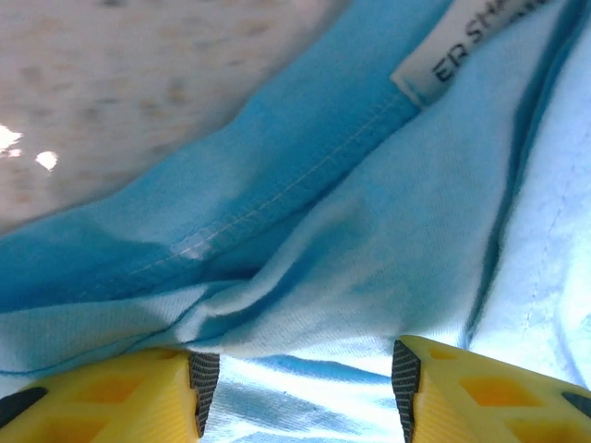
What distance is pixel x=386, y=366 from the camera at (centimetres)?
10.1 centimetres

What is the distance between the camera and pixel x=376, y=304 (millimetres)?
86 millimetres

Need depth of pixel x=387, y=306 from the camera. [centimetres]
8.8 centimetres

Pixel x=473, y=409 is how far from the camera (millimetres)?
58 millimetres

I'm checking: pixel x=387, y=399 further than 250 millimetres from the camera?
nope

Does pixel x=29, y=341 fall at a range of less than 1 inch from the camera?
nope

